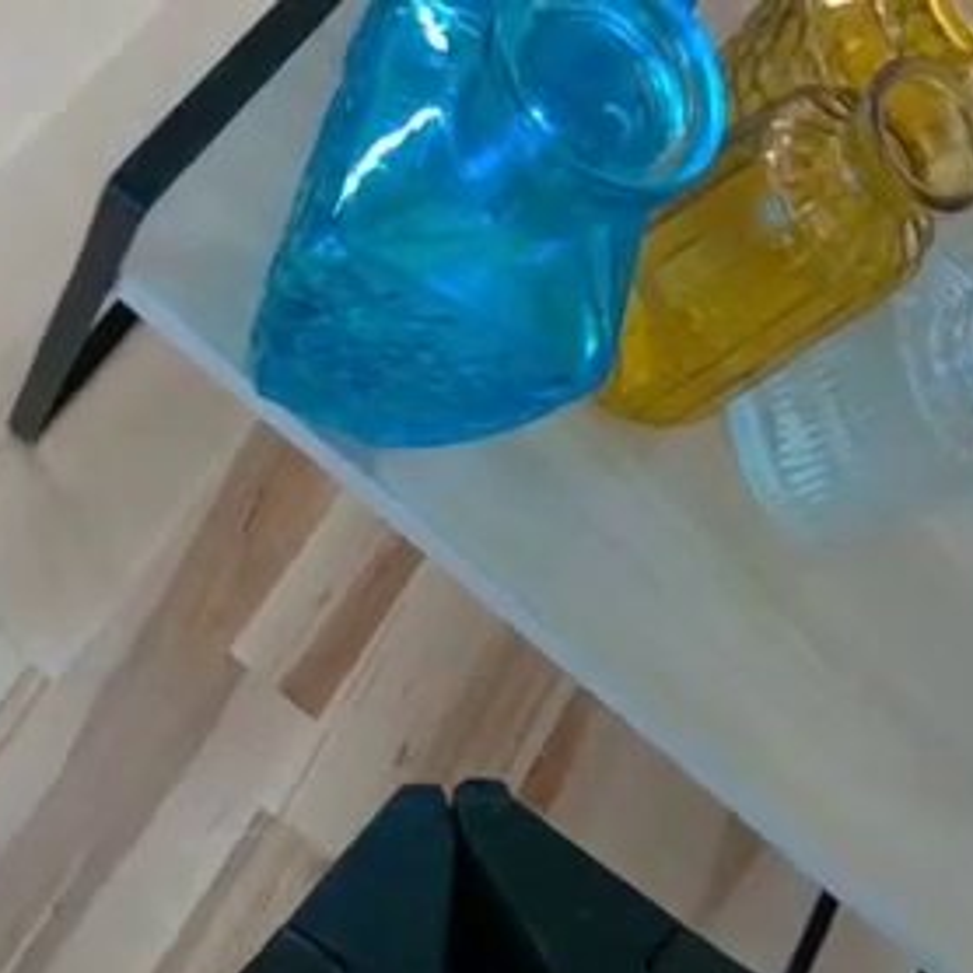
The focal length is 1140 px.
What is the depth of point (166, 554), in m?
0.43
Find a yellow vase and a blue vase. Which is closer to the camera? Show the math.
Yellow vase: at (785, 246), depth ~ 26.5 cm
Blue vase: at (530, 110), depth ~ 19.4 cm
Depths: 19.4 < 26.5
Closer to the camera: blue vase
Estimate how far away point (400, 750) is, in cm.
45.6
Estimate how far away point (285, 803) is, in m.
0.43
